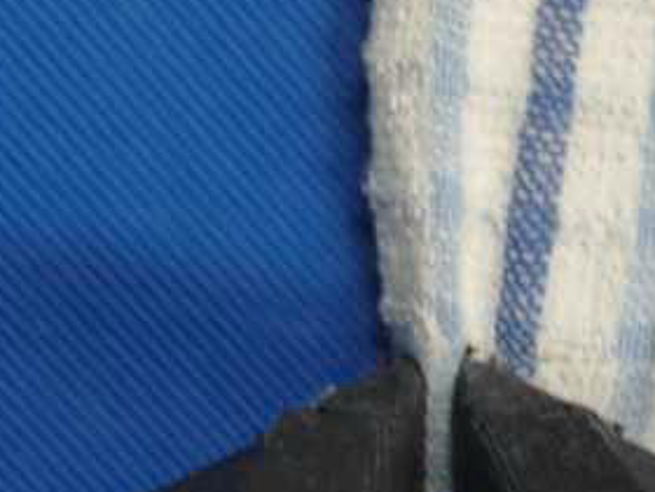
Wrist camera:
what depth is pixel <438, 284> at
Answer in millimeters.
About 171 millimeters from the camera.
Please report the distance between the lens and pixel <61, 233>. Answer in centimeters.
It's about 16.3 centimeters away.
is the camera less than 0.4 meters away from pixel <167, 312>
yes
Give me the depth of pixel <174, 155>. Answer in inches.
That's 6.4 inches.
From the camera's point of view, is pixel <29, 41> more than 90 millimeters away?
yes
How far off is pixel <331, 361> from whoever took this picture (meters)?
Maybe 0.166 meters.
